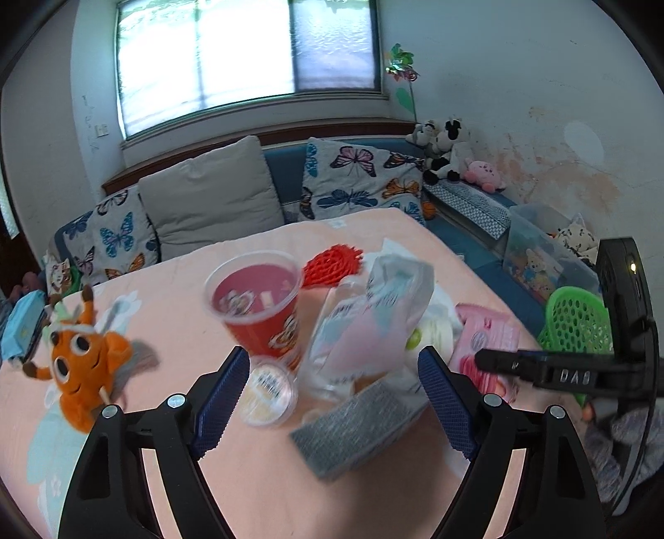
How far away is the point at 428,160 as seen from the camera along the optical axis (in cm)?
121.1

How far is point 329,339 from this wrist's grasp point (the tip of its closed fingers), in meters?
0.050

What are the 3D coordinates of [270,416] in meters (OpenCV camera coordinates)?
(-0.053, 0.118, 0.197)

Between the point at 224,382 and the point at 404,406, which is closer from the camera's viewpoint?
the point at 224,382

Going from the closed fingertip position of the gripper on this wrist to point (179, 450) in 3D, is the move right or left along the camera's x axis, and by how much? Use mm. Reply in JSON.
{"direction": "left", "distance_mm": 41}

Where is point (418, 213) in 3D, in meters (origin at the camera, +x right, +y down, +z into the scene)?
(0.397, -0.314, 1.091)

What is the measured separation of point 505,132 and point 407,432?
1.287 meters

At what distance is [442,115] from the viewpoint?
1144 millimetres

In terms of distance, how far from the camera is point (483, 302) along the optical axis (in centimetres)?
32.5

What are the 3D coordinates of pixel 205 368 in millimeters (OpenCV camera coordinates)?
(-151, 103, 268)

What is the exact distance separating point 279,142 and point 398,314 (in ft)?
4.642

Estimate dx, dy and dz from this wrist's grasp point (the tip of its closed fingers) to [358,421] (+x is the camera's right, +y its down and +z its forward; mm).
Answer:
(19, 63, 30)

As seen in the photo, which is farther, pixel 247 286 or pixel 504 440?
pixel 247 286

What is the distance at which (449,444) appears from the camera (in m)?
0.188

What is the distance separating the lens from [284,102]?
1.454 metres

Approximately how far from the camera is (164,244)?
3.238 ft

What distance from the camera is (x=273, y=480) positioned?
17.2 centimetres

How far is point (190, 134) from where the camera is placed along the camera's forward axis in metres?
1.361

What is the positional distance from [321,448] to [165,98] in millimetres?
2140

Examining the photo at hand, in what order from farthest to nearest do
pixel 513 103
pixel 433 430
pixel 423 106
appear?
pixel 423 106
pixel 513 103
pixel 433 430

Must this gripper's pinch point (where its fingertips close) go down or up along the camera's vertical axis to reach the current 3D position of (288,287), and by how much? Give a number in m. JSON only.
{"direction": "up", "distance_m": 0.030}

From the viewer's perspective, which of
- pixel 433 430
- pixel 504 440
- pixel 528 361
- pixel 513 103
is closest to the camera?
pixel 504 440

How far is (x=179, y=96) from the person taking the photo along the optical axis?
1.225 metres

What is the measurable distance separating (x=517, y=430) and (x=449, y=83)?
1588 mm

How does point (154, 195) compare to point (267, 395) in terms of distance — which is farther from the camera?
point (154, 195)

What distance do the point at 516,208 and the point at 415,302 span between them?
35.19 inches

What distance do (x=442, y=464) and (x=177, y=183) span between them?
1.191 m
